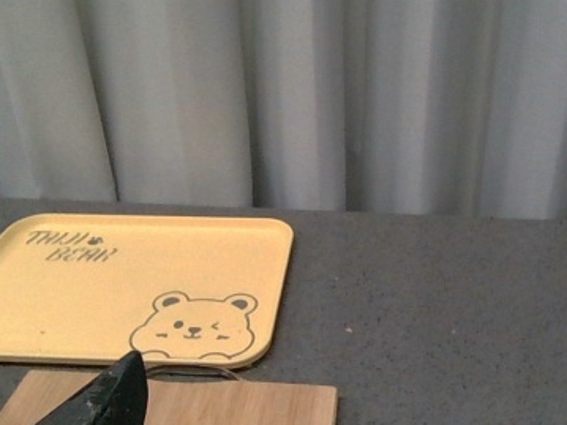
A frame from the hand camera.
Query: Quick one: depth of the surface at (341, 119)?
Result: Measured from the camera, the surface at (341, 119) is 70.1 cm away.
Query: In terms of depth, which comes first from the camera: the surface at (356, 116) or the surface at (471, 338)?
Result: The nearer to the camera, of the surface at (356, 116) and the surface at (471, 338), is the surface at (471, 338).
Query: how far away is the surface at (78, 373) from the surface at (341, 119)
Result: In the real scene, the surface at (341, 119) and the surface at (78, 373) are separated by 37.9 cm, point to point.
